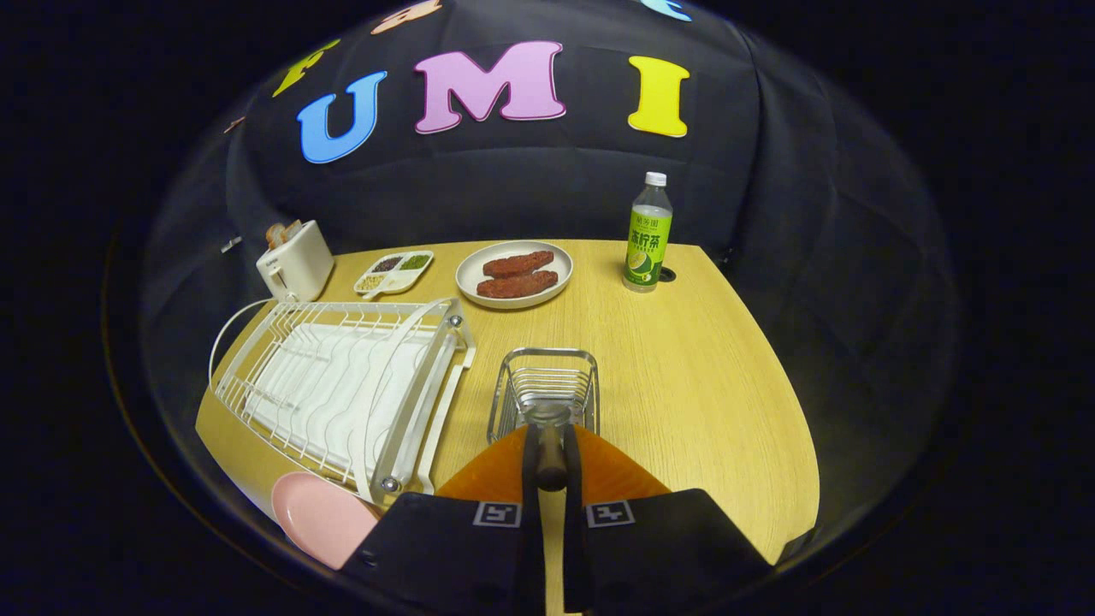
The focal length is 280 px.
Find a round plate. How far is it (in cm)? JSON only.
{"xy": [469, 272], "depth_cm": 46.6}
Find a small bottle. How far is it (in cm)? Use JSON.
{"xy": [652, 210], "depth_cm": 33.6}
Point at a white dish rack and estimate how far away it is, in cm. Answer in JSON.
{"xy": [328, 383], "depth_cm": 27.5}
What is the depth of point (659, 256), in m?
0.377
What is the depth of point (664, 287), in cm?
43.2
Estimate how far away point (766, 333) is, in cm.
67.8
